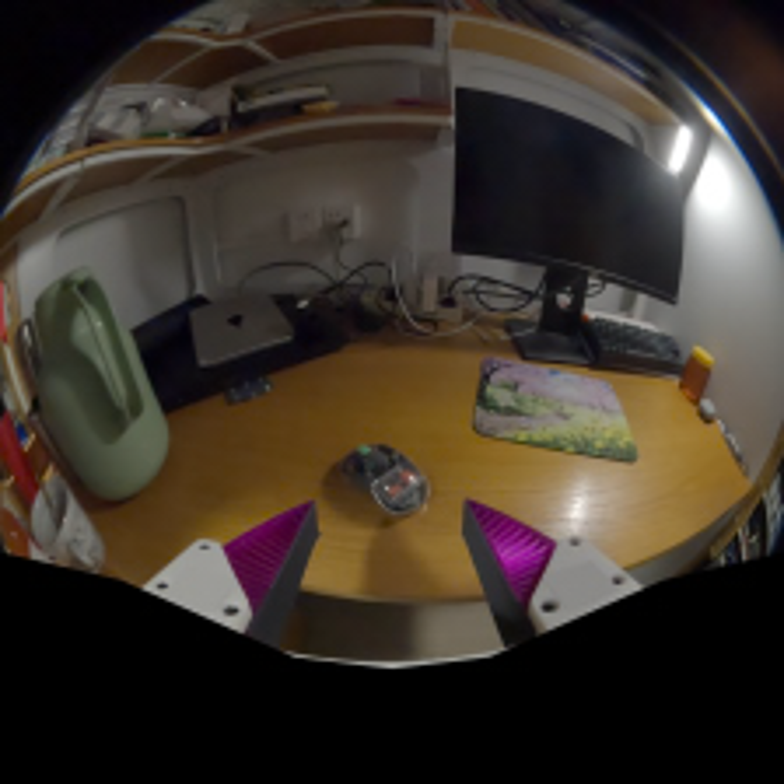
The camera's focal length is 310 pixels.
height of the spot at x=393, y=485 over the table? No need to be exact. approx. 2 centimetres
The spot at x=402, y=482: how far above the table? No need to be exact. approx. 2 centimetres
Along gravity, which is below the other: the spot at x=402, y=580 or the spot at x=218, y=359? the spot at x=402, y=580
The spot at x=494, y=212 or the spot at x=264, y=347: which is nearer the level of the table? the spot at x=264, y=347
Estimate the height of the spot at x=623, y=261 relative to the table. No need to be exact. approx. 23 centimetres
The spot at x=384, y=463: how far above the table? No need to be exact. approx. 3 centimetres
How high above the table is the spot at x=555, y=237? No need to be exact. approx. 24 centimetres
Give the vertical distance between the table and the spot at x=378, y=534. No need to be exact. approx. 0 centimetres
